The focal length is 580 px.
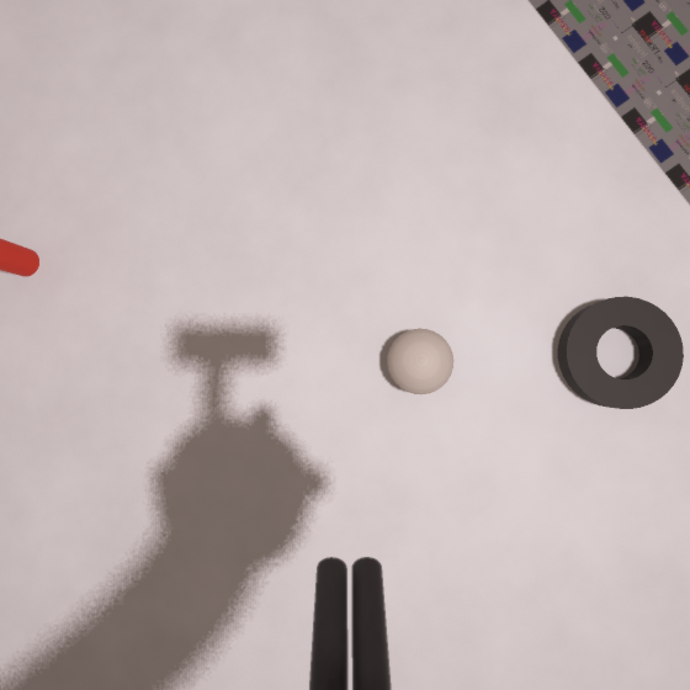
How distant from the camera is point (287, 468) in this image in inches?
14.65

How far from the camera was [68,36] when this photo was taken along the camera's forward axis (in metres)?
0.403

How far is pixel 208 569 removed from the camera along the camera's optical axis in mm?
372

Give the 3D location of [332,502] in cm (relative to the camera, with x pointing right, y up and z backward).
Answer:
(-0.8, -10.0, -36.8)

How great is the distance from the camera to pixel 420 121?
14.91 inches

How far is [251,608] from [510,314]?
249 mm

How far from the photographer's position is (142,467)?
38.0cm

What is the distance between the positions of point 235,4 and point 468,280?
246 millimetres

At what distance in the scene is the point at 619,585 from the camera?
35.1cm

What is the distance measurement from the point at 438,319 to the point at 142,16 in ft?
0.956

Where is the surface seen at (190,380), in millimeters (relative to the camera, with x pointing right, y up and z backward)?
(-102, -23, -381)

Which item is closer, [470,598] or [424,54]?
[470,598]

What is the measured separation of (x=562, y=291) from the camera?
1.196ft

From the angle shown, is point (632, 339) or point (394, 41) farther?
point (394, 41)

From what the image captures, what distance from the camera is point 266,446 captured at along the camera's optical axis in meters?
0.374

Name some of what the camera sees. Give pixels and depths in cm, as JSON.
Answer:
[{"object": "ball", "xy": [420, 361], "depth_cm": 32.9}]

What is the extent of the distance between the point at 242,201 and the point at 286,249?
1.76 inches
